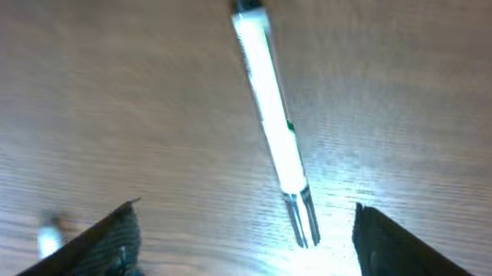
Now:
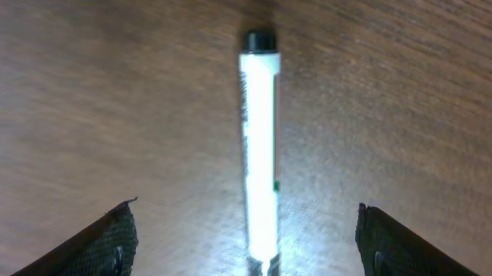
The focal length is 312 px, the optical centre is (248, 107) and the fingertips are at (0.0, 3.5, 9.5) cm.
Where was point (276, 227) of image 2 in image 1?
[300, 162]
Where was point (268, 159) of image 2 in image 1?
[278, 103]
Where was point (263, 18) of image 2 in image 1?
out of view
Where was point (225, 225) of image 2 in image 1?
[257, 172]
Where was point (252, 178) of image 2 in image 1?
[267, 122]
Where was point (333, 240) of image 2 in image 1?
[355, 166]
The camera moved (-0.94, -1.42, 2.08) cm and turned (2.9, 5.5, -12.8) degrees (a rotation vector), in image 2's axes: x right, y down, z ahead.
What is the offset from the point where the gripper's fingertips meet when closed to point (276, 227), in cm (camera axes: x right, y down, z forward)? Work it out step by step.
In image 1: (300, 162)
Lens distortion: small
With the camera's turn undone = (300, 162) rotated by (-2.9, -5.5, 12.8) degrees = (255, 185)
Parallax in y = 185 - 227 = -42 px
Pixels from centre = 185 - 107 = 78 px
Depth = (focal length * move down - pixels from centre * move ahead) / parallax = (312 * (-1.42) - 78 * 2.08) / (-42) = (-443.04 - 162.24) / (-42) = -605.28 / (-42) = 14.4 cm
Right of the camera = (x - centre x) * depth / focal length = (276 - 248) * 14.4 / 312 = 1.3 cm
Down from the camera = (y - centre y) * depth / focal length = (227 - 107) * 14.4 / 312 = 5.5 cm
From the fingertips = (right, down, depth) - fingertips = (1.3, 5.5, 14.4) - (0.0, 3.5, 9.5) = (1.3, 2.0, 4.9) cm
Is that point where the fingertips would close? no
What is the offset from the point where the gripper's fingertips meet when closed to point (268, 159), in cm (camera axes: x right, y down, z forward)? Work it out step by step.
In image 1: (278, 103)
Lens distortion: small
With the camera's turn undone = (278, 103) rotated by (-2.9, -5.5, 12.8) degrees = (247, 122)
Parallax in y = 122 - 159 = -37 px
Pixels from centre = 122 - 107 = 15 px
Depth = (focal length * move down - pixels from centre * move ahead) / parallax = (312 * (-1.42) - 15 * 2.08) / (-37) = (-443.04 - 31.2) / (-37) = -474.24 / (-37) = 12.8 cm
Right of the camera = (x - centre x) * depth / focal length = (268 - 248) * 12.8 / 312 = 0.8 cm
Down from the camera = (y - centre y) * depth / focal length = (159 - 107) * 12.8 / 312 = 2.1 cm
From the fingertips = (right, down, depth) - fingertips = (0.8, 2.1, 12.8) - (0.0, 3.5, 9.5) = (0.8, -1.4, 3.3) cm
Is that point where the fingertips would close? no
